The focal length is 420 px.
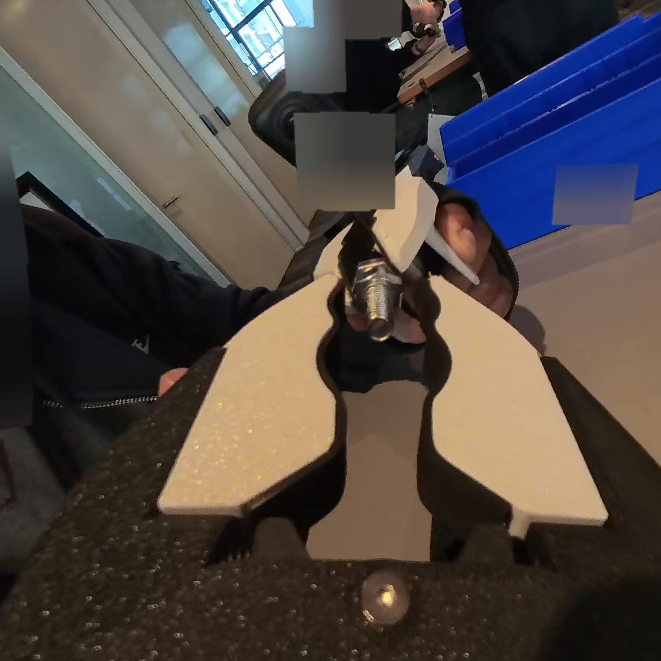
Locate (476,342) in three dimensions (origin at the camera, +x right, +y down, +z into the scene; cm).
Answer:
(3.5, 0.3, 9.5)

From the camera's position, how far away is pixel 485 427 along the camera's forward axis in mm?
75

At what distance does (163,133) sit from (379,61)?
1.66 m

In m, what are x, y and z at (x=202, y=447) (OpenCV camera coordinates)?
(-0.021, 0.020, 0.076)

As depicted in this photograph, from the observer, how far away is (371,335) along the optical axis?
129 mm

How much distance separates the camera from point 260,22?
4.29 metres

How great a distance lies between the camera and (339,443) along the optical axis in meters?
0.07

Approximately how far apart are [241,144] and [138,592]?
3.56m

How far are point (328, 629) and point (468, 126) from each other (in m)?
0.59

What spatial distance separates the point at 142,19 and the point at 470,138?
3210mm

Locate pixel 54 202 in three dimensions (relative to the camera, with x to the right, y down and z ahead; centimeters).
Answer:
(-48.9, -23.6, 80.8)

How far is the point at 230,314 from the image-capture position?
1.471 feet

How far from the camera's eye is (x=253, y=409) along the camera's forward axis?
0.271 feet

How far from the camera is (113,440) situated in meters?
0.34

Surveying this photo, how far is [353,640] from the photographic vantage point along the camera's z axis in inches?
1.91

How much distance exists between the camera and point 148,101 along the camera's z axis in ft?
8.98

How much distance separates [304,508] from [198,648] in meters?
0.03
